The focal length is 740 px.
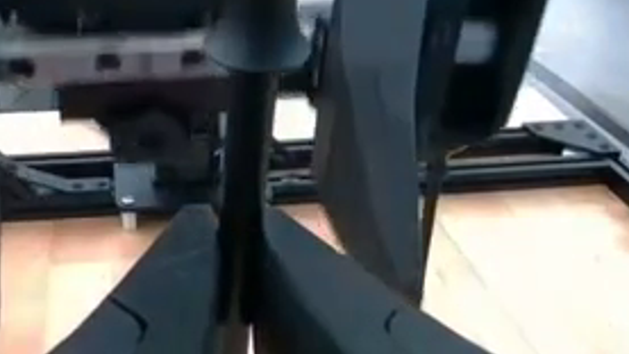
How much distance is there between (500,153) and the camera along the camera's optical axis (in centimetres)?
71.0

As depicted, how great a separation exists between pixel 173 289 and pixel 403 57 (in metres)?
0.100

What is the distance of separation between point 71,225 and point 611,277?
407mm

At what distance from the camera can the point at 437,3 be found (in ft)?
0.543

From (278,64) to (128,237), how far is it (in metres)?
0.508

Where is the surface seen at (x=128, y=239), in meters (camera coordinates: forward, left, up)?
(0.568, 0.146, -0.049)

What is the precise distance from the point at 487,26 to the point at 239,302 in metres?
0.113

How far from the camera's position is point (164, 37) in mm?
172

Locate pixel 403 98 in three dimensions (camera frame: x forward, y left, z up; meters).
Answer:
(0.162, -0.018, 0.017)

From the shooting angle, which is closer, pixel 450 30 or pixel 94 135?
pixel 450 30

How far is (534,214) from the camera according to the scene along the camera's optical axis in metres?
0.652

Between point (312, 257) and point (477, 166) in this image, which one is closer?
point (312, 257)

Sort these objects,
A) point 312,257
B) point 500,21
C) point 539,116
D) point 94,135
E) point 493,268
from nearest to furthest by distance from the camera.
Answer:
point 312,257, point 500,21, point 493,268, point 94,135, point 539,116

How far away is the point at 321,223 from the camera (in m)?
0.608

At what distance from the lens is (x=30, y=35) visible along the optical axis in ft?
0.521

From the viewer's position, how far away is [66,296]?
20.05 inches

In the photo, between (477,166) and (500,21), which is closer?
(500,21)

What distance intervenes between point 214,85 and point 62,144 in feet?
1.682

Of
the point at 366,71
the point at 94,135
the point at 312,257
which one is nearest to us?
the point at 312,257

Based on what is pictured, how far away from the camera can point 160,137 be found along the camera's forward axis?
7.64 inches

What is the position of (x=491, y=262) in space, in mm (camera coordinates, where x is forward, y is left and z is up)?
(593, -128, -62)

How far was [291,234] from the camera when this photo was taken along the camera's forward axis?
0.096 meters
